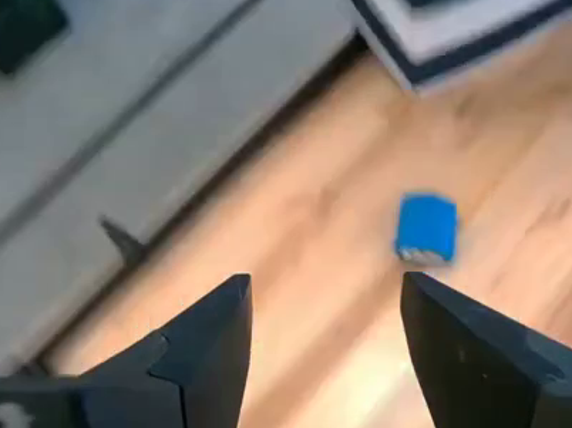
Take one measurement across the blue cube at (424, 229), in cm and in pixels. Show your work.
True span ~ 5.2 cm
Opposite edges: (396, 229), (457, 229)
Span in the image = 457 - 396 = 61 px
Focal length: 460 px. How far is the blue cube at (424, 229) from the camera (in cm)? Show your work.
Distance = focal length * true span / span in the image = 460 * 5.2 / 61 = 39.2 cm
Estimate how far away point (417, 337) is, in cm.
9.6
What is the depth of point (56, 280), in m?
1.682
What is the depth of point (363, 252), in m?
0.438
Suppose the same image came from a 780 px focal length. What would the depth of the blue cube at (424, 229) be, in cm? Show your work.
Distance = focal length * true span / span in the image = 780 * 5.2 / 61 = 66.5 cm
